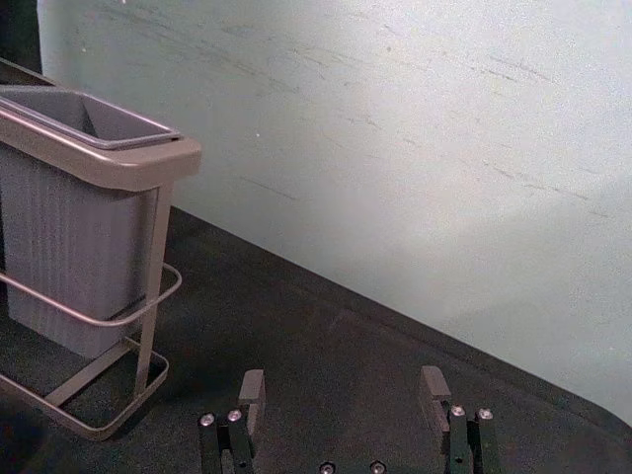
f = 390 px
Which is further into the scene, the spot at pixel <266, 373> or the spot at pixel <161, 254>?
spot at pixel <266, 373>

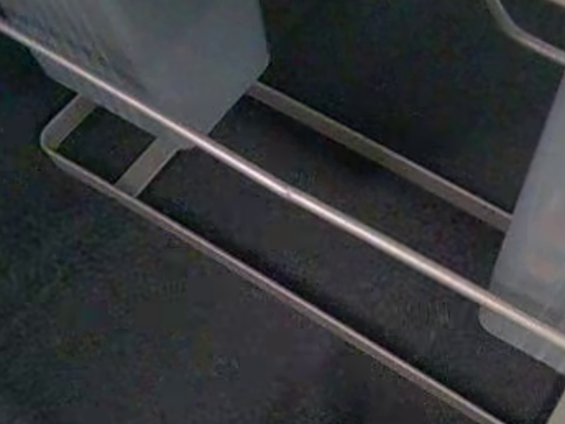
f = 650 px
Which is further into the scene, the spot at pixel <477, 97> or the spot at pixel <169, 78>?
spot at pixel <477, 97>

